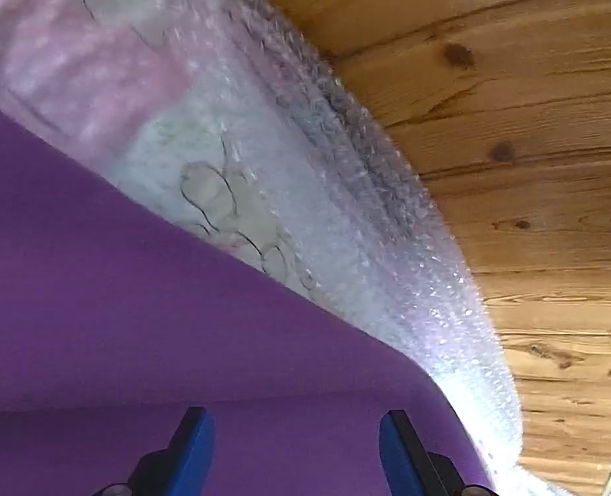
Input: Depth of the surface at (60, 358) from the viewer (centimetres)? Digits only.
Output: 11.7
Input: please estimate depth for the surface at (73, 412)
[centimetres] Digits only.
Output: 11.9
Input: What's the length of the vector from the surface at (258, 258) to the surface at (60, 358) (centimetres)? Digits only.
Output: 10.0
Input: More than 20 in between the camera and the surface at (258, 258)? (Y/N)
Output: N.
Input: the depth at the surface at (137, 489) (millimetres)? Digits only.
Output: 68
